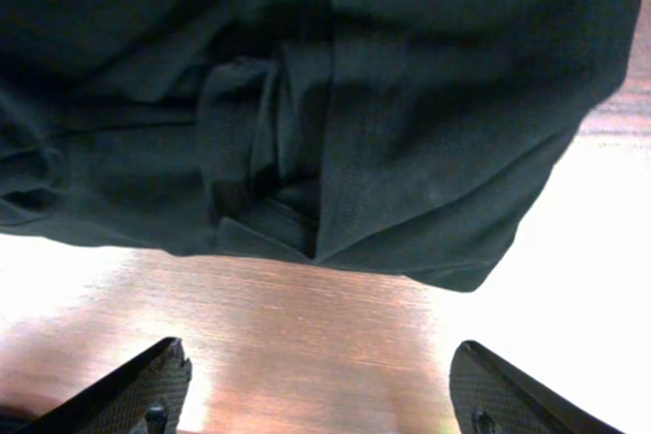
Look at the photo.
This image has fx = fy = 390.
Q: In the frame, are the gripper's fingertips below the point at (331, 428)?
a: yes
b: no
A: b
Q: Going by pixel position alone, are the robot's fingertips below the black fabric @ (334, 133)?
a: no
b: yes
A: b
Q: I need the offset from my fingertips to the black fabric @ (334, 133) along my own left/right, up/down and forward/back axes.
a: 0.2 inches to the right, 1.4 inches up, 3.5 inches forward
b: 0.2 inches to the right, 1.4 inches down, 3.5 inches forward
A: a
